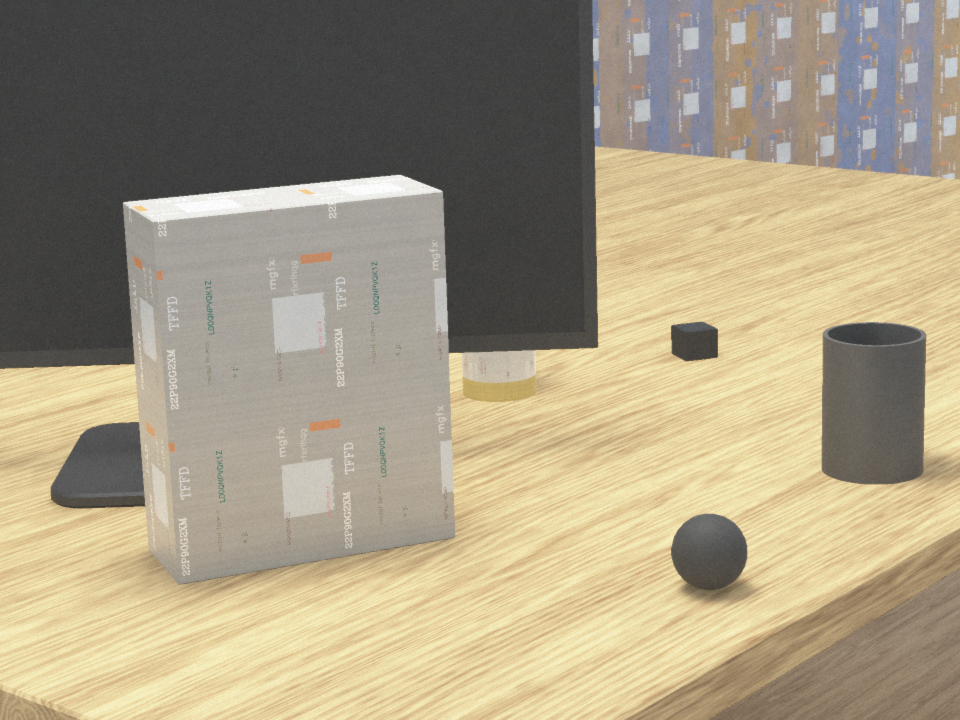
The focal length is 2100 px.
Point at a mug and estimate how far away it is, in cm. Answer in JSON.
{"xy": [873, 402], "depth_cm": 134.2}
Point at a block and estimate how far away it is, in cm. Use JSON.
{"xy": [694, 341], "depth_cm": 167.2}
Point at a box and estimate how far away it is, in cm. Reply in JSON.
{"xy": [291, 373], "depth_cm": 121.3}
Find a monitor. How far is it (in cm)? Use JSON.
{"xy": [280, 122], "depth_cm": 137.8}
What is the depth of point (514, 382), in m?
1.57
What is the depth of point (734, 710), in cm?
268.6
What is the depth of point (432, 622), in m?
1.15
